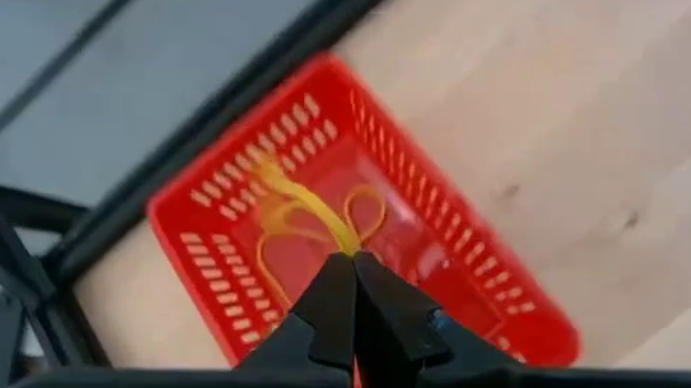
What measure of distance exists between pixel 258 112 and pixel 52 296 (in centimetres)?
16.9

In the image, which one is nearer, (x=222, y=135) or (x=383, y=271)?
(x=383, y=271)

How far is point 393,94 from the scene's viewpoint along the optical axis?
0.245 m

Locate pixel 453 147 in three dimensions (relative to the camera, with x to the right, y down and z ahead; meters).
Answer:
(0.053, -0.023, 0.233)

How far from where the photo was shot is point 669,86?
0.715 feet

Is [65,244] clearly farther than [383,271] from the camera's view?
Yes

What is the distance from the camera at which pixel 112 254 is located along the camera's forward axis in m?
0.267

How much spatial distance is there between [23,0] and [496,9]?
6.067 feet

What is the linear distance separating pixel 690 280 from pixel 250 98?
0.221 m

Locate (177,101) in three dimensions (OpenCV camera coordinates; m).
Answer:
(-0.475, -0.261, 1.251)

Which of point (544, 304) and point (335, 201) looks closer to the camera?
point (544, 304)

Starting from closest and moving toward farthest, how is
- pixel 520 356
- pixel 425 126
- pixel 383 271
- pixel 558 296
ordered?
pixel 383 271 < pixel 520 356 < pixel 558 296 < pixel 425 126

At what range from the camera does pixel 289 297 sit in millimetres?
235

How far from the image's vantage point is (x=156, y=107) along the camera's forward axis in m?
1.265

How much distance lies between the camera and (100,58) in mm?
1355

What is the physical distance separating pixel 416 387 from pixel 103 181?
1.387 m

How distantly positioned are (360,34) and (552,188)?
0.129m

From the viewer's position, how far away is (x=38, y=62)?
143.2 cm

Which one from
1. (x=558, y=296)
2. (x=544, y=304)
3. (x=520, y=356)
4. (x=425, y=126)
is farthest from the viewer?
(x=425, y=126)

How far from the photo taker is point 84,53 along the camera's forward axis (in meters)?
1.373

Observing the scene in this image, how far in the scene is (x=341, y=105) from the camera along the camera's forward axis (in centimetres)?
21.9

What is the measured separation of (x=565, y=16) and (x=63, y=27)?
5.442 feet

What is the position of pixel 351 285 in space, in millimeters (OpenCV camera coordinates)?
(1, 18, 88)
